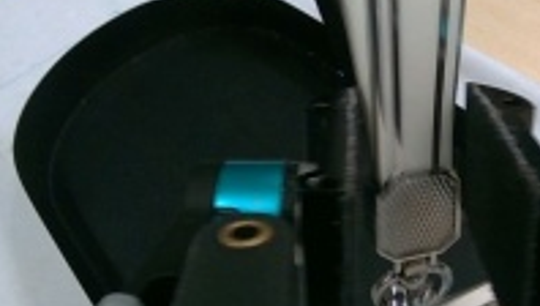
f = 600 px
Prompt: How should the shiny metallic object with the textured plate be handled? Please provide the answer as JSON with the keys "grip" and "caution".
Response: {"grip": "Hold it firmly but gently by its sides.", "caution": "Avoid scraping its polished surface or snagging the loops at its end."}

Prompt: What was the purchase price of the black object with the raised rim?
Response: Its purchase price cannot be determined from the photo.

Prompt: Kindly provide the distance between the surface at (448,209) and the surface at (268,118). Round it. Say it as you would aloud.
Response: twenty-one centimetres

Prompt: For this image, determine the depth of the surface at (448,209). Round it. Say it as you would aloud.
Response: nine centimetres

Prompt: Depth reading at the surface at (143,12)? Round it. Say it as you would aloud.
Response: thirty-five centimetres

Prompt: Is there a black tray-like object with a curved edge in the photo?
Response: Yes, there is.

